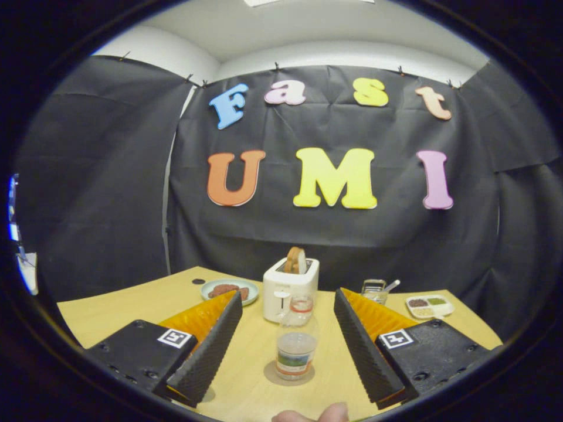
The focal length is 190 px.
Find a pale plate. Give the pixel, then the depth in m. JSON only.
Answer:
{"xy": [251, 287], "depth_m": 0.639}

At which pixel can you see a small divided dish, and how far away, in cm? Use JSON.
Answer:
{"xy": [428, 305], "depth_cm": 39.5}

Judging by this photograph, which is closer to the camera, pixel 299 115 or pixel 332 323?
pixel 332 323

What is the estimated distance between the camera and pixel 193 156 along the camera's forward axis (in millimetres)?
1066

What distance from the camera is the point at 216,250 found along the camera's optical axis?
92.3 centimetres

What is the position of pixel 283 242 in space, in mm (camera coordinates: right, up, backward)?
(8, -154, -800)

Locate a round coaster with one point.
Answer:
(270, 375)

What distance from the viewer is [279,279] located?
1.444 feet

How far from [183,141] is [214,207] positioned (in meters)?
0.596

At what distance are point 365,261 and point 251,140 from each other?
0.860 metres

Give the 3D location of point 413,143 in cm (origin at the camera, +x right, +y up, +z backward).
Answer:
(58.3, 35.5, -66.4)

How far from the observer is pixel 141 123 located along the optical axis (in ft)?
2.786

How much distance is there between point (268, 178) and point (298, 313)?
733 mm

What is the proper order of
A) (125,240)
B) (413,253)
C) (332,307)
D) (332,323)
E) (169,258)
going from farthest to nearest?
1. (169,258)
2. (125,240)
3. (413,253)
4. (332,307)
5. (332,323)

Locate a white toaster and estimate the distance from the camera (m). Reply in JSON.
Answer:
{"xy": [283, 287], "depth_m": 0.427}

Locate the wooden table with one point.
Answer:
(131,310)

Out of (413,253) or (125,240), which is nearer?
(413,253)

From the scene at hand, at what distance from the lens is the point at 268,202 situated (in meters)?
0.858

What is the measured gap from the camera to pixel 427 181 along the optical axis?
618mm

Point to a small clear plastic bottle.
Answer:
[295, 344]

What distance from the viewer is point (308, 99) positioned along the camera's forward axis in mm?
870

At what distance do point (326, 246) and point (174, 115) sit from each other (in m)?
1.397

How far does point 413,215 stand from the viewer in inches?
24.74
